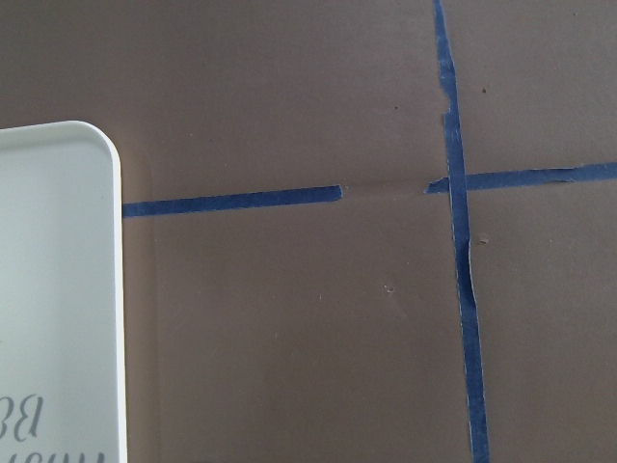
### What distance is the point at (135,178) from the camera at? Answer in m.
0.306 meters.

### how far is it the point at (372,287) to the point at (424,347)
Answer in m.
0.047 meters.

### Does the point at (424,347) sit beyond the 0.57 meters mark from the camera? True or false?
False.

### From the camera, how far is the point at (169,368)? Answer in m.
0.290 meters.

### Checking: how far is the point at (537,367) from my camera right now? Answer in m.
0.263 meters.

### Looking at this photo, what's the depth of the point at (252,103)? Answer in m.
0.302 meters.

